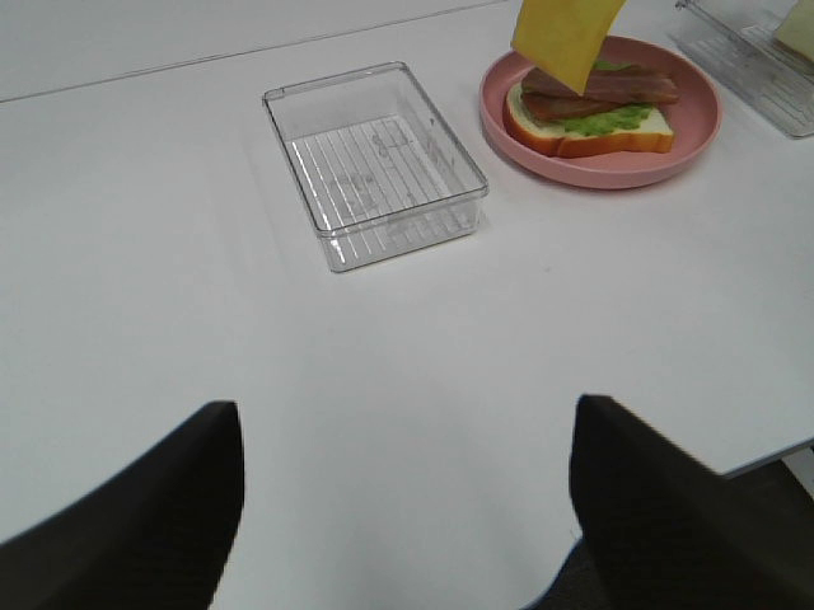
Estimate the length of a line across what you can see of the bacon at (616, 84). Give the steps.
Real size ≈ 13.6 cm
Edges: (522, 84), (674, 84)
Size in pixels = 674 − 522 = 152 px
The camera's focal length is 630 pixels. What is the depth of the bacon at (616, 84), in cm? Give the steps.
Distance = focal length × real size ÷ size in pixels = 630 × 13.6 ÷ 152 = 56.4 cm
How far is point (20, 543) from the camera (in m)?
0.072
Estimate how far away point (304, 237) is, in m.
0.501
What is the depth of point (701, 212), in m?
0.508
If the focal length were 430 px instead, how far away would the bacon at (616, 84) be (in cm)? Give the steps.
Distance = focal length × real size ÷ size in pixels = 430 × 13.6 ÷ 152 = 38.5 cm
